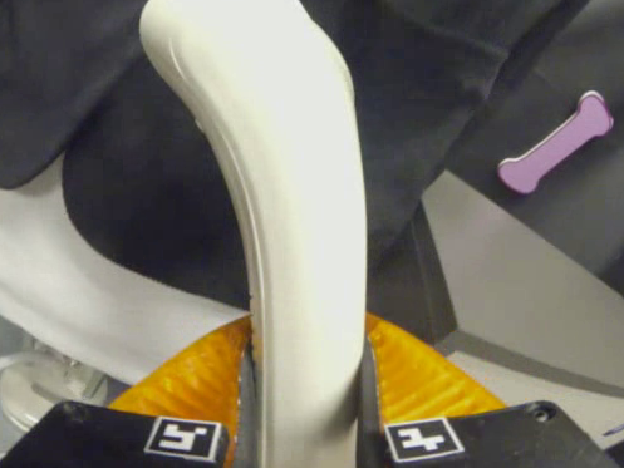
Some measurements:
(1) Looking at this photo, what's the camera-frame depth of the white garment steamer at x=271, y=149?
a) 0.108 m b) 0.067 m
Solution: a
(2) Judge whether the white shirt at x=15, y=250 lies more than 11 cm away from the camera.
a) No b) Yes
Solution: b
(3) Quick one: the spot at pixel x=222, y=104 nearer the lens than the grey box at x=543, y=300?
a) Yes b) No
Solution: a
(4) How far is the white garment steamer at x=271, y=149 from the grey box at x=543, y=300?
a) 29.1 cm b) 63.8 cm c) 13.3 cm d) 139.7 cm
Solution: a
